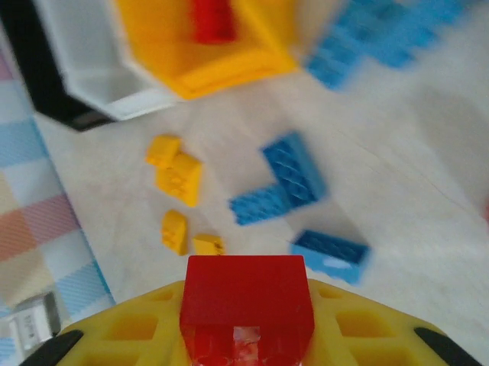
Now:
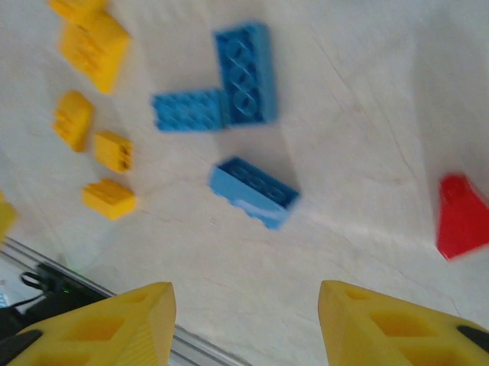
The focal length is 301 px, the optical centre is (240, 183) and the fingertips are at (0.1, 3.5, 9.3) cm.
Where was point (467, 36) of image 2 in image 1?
[452, 96]
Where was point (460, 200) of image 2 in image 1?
out of view
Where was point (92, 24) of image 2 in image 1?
[174, 163]
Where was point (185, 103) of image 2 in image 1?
[253, 201]
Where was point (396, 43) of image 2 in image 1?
[398, 115]
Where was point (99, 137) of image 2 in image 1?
[196, 240]
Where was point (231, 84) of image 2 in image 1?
[283, 179]
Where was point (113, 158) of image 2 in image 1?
[210, 254]
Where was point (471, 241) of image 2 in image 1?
out of view
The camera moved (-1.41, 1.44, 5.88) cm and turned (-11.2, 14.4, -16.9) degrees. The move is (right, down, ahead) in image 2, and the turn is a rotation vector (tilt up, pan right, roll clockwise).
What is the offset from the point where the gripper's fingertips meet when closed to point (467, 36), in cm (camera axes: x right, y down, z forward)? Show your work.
Match in image 1: (452, 96)
Lens distortion: small
Without the rotation = (452, 96) rotated by (11.2, -14.4, 16.9) degrees = (384, 97)
Disparity in x = 384 - 467 = -83 px
Pixels from centre = 384 - 240 = 144 px
Depth = (focal length * move right - pixels from centre * move ahead) / disparity = (301 * (-1.41) - 144 * 5.88) / (-83) = (-424.41 - 846.72) / (-83) = -1271.13 / (-83) = 15.3 cm
Right of the camera = (x - centre x) * depth / focal length = (467 - 240) * 15.3 / 301 = 11.5 cm
Down from the camera = (y - centre y) * depth / focal length = (36 - 183) * 15.3 / 301 = -7.5 cm
From the fingertips = (right, down, depth) - fingertips = (11.5, -7.5, 15.3) - (0.1, 3.5, 9.3) = (11.4, -11.0, 6.0) cm
Between the fingers? no
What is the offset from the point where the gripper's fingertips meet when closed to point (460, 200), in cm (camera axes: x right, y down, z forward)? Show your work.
Match in image 1: out of view, so can't triangulate
Depth by eye ≈ 15.1 cm
Right of the camera ≈ 11.2 cm
Down from the camera ≈ 0.9 cm
From the fingertips = (right, down, depth) - fingertips = (11.2, 0.9, 15.1) - (0.1, 3.5, 9.3) = (11.1, -2.6, 5.8) cm
Between the fingers? no
